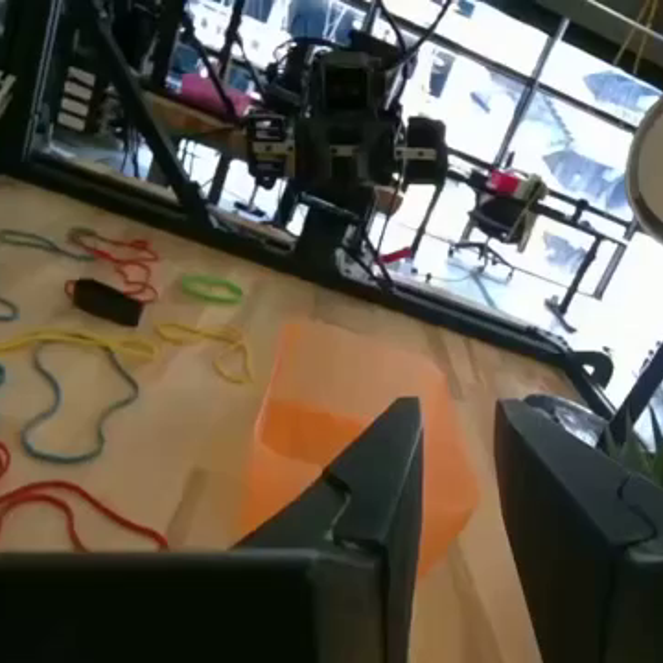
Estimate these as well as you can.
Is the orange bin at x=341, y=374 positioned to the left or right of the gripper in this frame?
left
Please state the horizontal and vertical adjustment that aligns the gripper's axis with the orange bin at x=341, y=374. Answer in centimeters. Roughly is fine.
7 centimeters to the left / 14 centimeters down
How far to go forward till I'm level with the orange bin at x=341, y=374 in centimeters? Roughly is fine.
33 centimeters
